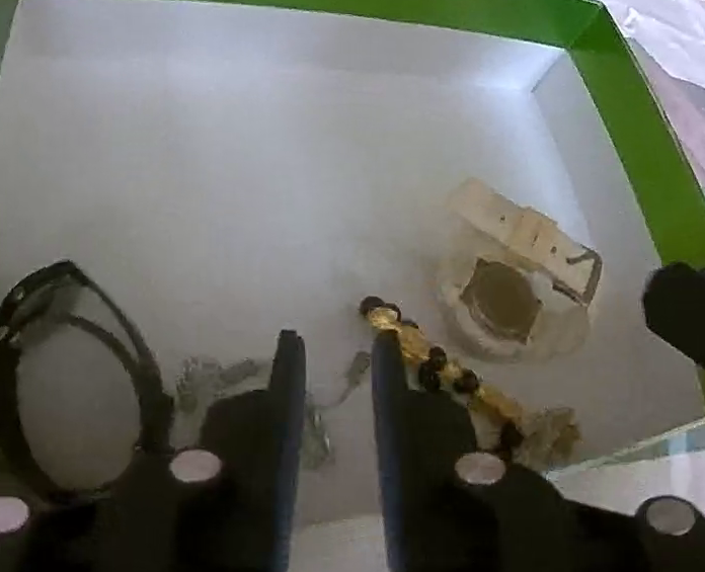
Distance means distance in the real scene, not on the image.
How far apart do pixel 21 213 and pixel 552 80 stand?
27.6 centimetres

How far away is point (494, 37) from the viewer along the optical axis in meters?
0.289

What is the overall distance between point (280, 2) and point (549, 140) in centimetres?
16.8

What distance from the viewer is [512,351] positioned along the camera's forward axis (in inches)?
9.71

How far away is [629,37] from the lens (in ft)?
1.245

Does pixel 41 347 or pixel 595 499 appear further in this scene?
pixel 595 499

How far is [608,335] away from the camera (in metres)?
0.282

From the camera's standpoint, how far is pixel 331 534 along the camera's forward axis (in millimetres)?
208

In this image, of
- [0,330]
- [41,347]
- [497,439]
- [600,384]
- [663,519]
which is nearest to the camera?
[663,519]

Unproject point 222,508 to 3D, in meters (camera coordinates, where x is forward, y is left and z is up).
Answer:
(0.075, 0.016, -0.029)

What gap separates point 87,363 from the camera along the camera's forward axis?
0.665 ft

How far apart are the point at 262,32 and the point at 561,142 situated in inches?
6.73

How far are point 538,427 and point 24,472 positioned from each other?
19.0 centimetres

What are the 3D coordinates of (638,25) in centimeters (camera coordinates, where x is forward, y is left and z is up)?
(42.3, -22.9, 19.7)

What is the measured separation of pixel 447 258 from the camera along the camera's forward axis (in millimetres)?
270

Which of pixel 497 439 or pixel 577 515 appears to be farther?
pixel 497 439

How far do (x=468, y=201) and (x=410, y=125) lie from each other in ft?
0.307

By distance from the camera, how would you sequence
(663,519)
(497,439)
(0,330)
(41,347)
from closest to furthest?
(663,519), (0,330), (41,347), (497,439)

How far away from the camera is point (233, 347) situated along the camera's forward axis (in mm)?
224

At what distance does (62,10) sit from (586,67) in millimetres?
257

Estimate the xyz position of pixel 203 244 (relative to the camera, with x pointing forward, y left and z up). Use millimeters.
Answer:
(235, 58, 15)

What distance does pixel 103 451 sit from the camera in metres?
0.193

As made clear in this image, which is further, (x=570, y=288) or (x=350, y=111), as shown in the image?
(x=350, y=111)
